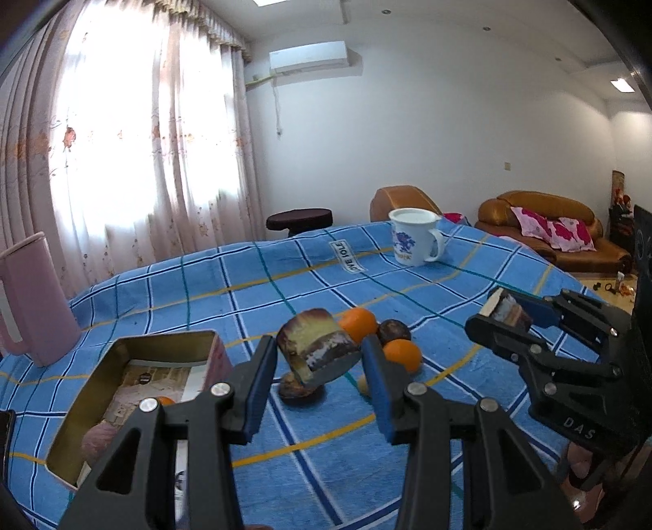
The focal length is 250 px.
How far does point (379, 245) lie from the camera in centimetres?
51.6

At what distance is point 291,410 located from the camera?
0.192 metres

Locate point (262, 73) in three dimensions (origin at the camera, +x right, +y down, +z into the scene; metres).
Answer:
(-0.610, -2.203, 1.956)

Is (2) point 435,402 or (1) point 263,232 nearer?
(2) point 435,402

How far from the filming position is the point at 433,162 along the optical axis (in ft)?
7.111

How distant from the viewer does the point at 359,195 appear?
242.3 cm

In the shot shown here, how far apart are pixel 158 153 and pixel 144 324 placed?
1.228 metres

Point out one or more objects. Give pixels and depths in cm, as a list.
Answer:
- counter (285,285): 42.2 cm
- open tin (122,387): 20.3 cm
- sugarcane chunk (316,347): 10.6 cm

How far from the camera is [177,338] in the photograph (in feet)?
0.766

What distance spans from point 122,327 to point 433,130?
110.07 inches

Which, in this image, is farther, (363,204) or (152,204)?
(363,204)

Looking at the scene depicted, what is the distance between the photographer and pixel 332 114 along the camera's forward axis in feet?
6.967

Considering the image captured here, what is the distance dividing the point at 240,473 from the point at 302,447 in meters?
0.052

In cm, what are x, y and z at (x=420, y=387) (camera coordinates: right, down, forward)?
(3.5, 3.8, 7.6)

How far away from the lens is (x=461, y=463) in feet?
0.391

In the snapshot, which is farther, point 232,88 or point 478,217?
point 478,217

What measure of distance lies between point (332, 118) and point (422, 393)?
8.693ft

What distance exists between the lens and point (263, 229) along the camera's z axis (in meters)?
2.520
